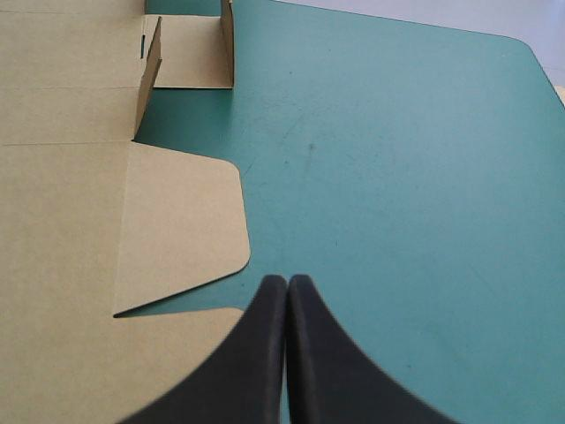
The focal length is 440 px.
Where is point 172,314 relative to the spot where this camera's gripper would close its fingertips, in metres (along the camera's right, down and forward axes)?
(-0.075, 0.052, 0.177)

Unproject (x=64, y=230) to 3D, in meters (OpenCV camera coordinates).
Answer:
(-0.168, 0.030, 0.339)

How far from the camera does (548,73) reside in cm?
63.0

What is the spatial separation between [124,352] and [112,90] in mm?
302

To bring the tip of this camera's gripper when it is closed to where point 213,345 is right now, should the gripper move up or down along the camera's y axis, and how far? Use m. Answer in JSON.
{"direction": "down", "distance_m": 0.069}

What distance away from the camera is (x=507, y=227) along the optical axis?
39.7 centimetres

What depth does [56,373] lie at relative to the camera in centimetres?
26.6

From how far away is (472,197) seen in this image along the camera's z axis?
42.0 cm

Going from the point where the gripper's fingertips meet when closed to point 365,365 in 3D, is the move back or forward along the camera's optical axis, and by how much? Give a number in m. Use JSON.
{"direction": "back", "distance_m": 0.045}

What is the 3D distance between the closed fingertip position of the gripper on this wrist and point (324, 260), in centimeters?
22.9

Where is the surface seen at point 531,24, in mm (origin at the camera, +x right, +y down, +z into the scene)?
(423, -283, 746)

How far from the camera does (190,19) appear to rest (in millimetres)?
613

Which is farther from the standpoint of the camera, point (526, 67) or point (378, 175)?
point (526, 67)

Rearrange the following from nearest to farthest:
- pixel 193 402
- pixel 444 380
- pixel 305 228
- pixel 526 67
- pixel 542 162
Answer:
pixel 193 402, pixel 444 380, pixel 305 228, pixel 542 162, pixel 526 67

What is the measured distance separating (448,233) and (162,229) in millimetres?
243

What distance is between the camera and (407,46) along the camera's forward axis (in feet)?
2.074

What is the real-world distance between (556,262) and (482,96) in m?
0.255

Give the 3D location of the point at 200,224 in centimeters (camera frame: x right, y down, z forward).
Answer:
(-6.6, 2.7, 35.8)

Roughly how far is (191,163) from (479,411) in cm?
29.7

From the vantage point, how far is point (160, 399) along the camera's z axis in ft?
0.212

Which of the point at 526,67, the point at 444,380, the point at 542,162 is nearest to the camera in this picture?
the point at 444,380

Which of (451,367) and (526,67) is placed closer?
(451,367)

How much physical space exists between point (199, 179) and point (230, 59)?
0.676ft

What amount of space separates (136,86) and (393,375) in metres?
0.389

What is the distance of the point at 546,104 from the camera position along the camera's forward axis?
0.556 metres

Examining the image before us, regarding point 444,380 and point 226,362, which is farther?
point 444,380

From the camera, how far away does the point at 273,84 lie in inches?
20.59
